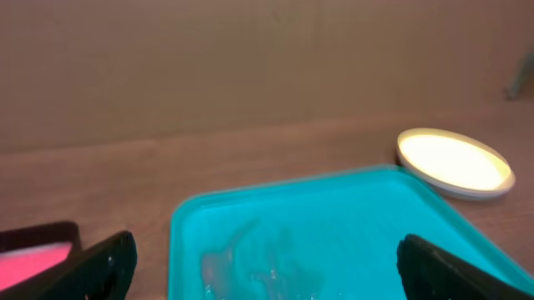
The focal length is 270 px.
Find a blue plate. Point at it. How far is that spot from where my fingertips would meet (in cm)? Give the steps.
Where the fingertips would meet: pixel (265, 246), depth ≈ 9.5 cm
Blue plate: pixel (289, 240), depth ≈ 37.0 cm
Forward = object depth - fingertip depth = 37.0 - 9.5 = 27.5 cm
Right of the fingertips ≈ 3.1 cm
Down from the fingertips ≈ 8.9 cm
Distance = sqrt(forward^2 + right^2 + down^2) = sqrt(27.5^2 + 3.1^2 + 8.9^2) = 29.1 cm
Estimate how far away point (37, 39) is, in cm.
46.4
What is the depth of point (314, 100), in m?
0.676
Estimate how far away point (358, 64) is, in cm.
65.9
